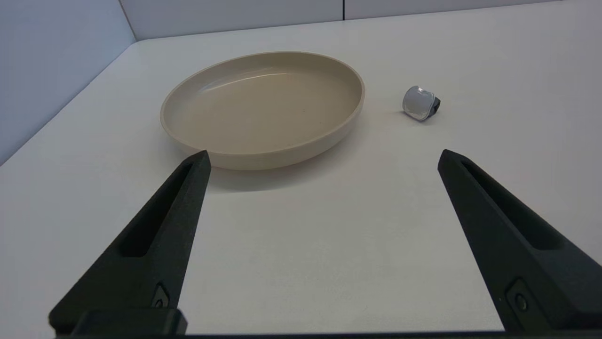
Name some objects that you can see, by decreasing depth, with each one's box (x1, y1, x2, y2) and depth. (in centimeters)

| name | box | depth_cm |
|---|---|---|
| beige oval tray | [160, 52, 364, 170] | 34.5 |
| small clear plastic object | [403, 86, 441, 121] | 30.6 |

